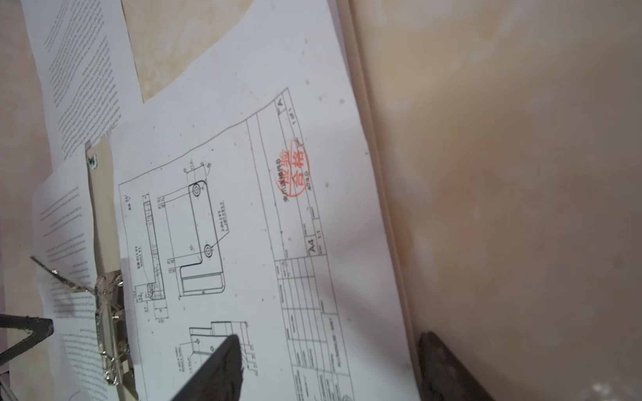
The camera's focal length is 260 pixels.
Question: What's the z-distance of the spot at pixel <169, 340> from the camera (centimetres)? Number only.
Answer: 18.4

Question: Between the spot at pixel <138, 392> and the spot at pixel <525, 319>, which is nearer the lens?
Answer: spot at pixel <525, 319>

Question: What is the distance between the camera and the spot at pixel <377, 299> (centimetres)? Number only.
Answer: 10.4

